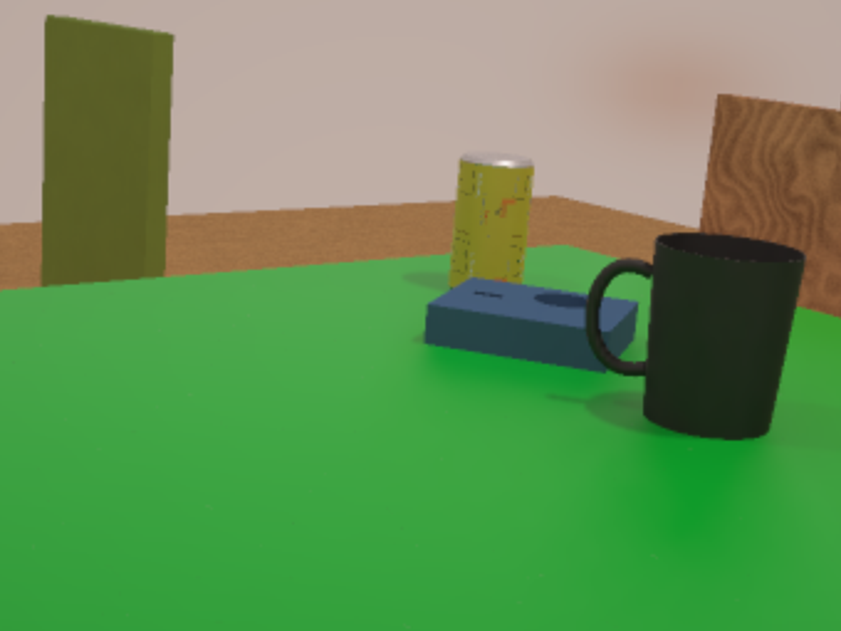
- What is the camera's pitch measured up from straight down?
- 77°
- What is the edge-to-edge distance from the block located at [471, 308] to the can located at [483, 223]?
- 60 mm
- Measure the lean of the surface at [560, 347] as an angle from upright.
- 0°
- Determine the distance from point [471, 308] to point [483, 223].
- 181 mm
